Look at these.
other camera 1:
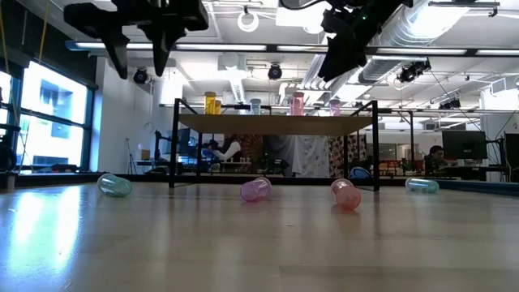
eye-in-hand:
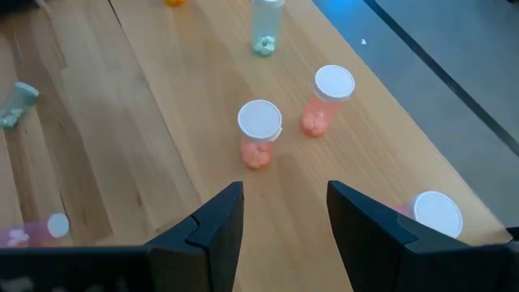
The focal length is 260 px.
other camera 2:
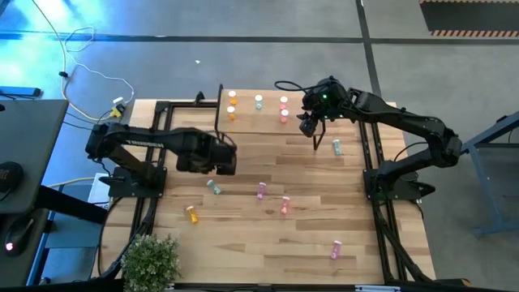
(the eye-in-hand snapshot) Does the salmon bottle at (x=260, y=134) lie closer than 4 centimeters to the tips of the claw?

Nope

